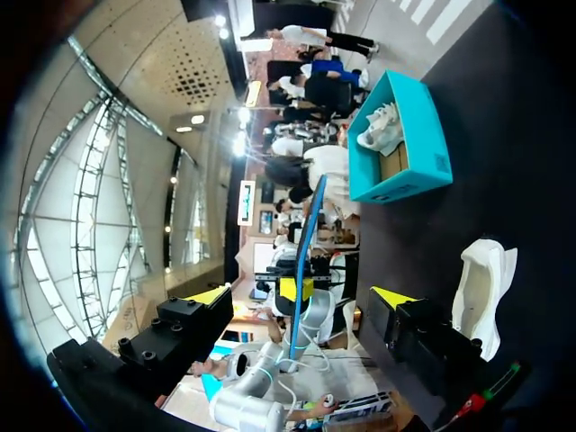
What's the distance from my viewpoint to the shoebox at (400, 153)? That's 539 mm.
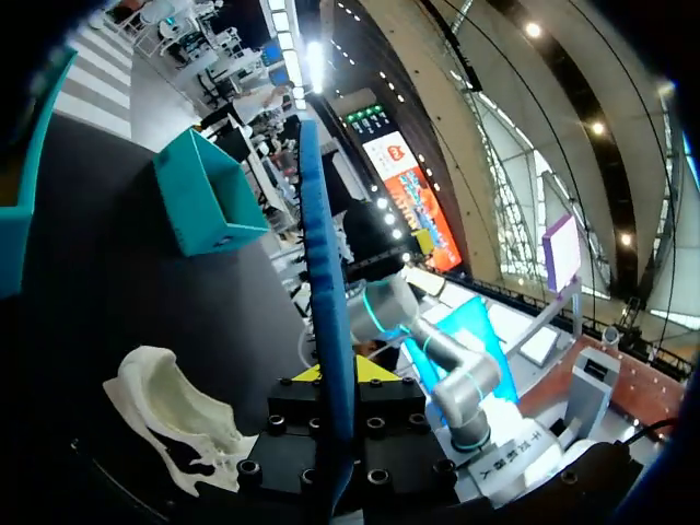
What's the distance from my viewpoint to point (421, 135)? That's 5621 mm.
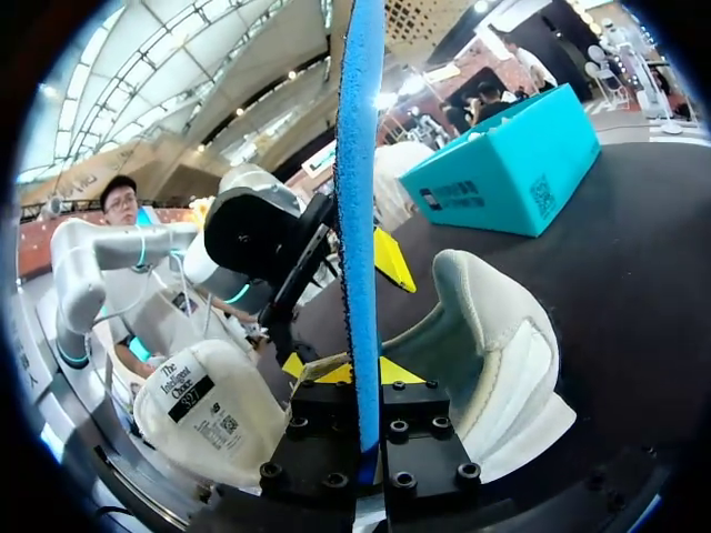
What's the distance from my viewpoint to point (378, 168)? That's 996 mm.
